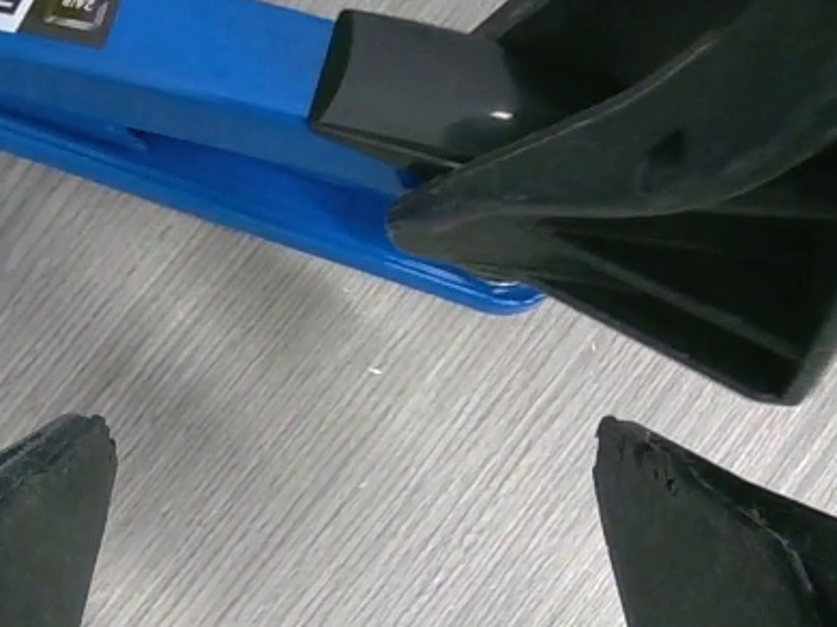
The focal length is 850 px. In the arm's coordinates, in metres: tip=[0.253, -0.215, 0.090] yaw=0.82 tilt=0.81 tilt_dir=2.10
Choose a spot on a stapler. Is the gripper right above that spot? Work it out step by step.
Stapler: at (129, 52)
Spot straight below the gripper: (265, 370)
Offset right in the image ≈ -0.035 m
Offset up in the image ≈ 0.067 m
Image right, in the arm's axes = (cos(yaw), sin(yaw)) = (cos(0.82), sin(0.82)) = (0.682, 0.731)
Image up, in the arm's axes = (-sin(yaw), cos(yaw)) = (-0.731, 0.682)
Move = offset right · image right + offset up · image up = -0.035 · (0.682, 0.731) + 0.067 · (-0.731, 0.682) = (-0.073, 0.020) m
Target = tip + move = (0.253, -0.215) + (-0.073, 0.020) = (0.180, -0.195) m
Distance to move = √((-0.073)² + 0.020²) = 0.076 m
Lined up (within 0.02 m)? 0.076 ≥ 0.02, so no
